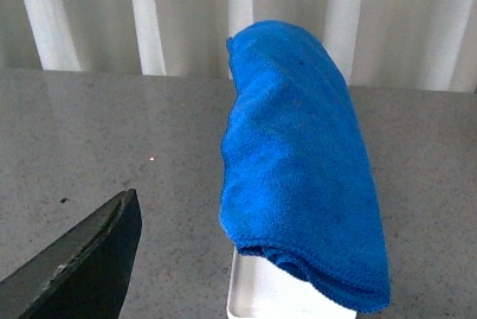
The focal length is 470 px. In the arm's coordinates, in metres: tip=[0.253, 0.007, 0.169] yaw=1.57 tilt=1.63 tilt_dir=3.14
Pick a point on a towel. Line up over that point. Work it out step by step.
Towel: at (296, 153)
Where the gripper would land: below the image
Gap right in the image ≈ 0.005 m
Gap up in the image ≈ 0.205 m
Image right, in the arm's axes = (cos(yaw), sin(yaw)) = (cos(1.57), sin(1.57)) = (0.001, 1.000)
Image up, in the arm's axes = (-sin(yaw), cos(yaw)) = (-1.000, 0.001)
Move = gap right * image right + gap up * image up = 0.005 * (0.001, 1.000) + 0.205 * (-1.000, 0.001) = (-0.205, 0.005) m
Goal = tip + move = (0.253, 0.007) + (-0.205, 0.005) = (0.048, 0.012) m
Distance to move = sqrt((-0.205)^2 + 0.005^2) = 0.205 m
Lined up before moving (within 0.02 m)? 0.205 >= 0.02, so no
